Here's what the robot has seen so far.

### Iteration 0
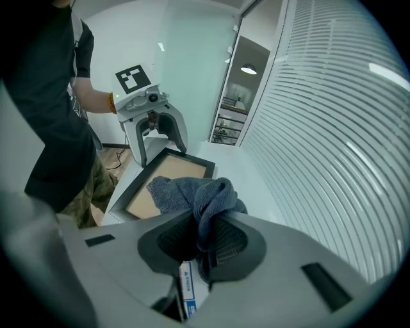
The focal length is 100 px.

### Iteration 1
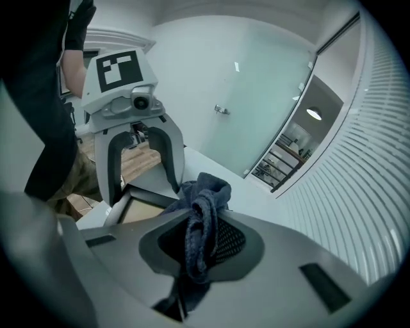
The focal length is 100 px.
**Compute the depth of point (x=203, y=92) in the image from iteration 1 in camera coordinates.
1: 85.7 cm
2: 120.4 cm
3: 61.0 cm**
2

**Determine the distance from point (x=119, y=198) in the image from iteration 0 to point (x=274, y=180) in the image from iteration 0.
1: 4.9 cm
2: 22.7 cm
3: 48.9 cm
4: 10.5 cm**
3

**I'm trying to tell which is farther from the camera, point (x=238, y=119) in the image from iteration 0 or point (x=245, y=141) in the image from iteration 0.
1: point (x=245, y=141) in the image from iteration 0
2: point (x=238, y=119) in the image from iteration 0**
2

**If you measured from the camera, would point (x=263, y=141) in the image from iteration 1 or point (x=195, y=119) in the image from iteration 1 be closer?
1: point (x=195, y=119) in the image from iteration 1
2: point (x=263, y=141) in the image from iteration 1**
2

